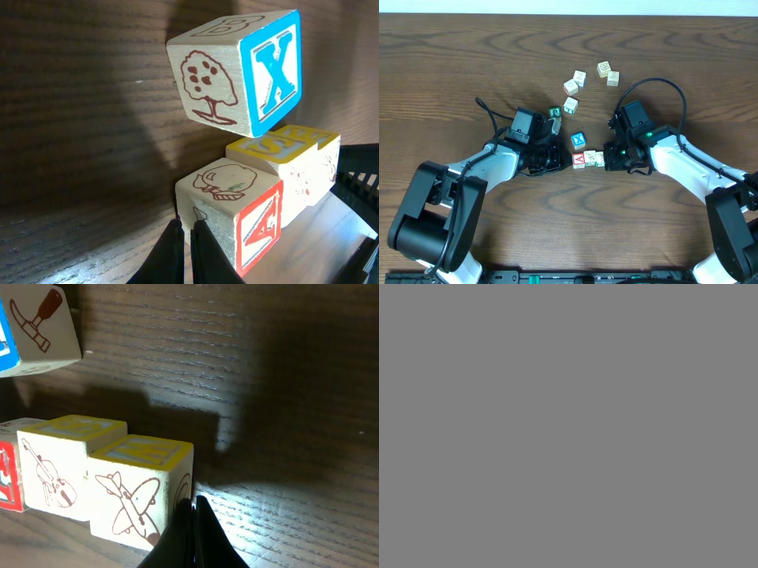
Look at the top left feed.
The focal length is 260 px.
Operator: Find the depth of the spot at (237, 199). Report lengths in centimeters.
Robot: Approximately 8.9 cm.
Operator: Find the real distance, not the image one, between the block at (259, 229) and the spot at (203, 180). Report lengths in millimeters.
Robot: Approximately 27 mm.
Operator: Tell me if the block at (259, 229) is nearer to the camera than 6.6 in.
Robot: Yes.
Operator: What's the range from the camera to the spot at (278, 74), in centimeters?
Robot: Approximately 7.7 cm.
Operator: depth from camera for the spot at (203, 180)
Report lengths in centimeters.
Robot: Approximately 10.1 cm.
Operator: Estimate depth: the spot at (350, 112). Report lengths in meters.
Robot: Approximately 0.229 m.
